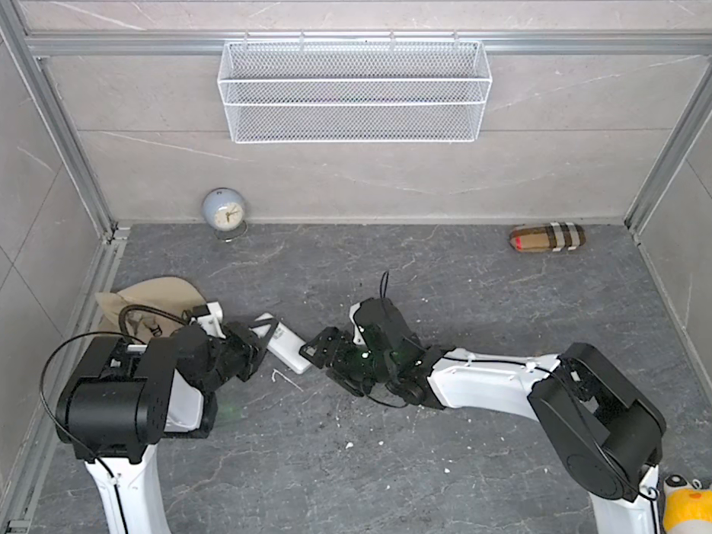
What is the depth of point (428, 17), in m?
0.918
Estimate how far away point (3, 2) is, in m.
0.862
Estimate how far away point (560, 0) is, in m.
0.894
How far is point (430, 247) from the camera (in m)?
1.194
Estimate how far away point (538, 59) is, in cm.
97.9
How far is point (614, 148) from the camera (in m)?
1.119
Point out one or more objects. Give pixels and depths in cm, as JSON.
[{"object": "white remote battery cover", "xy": [275, 372], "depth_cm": 99.4}, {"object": "white wire mesh basket", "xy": [266, 101], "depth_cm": 95.3}, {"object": "small grey desk clock", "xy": [223, 209], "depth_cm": 115.9}]
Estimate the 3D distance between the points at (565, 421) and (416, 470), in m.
0.422
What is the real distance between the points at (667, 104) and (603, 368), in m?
0.726
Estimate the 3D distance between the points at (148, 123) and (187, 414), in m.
0.600
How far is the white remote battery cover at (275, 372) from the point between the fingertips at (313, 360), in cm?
9.6
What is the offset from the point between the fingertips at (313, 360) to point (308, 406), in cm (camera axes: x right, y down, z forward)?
-0.9, 8.1, 1.6
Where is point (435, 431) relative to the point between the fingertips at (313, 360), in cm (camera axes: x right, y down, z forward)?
20.4, 11.7, -0.9
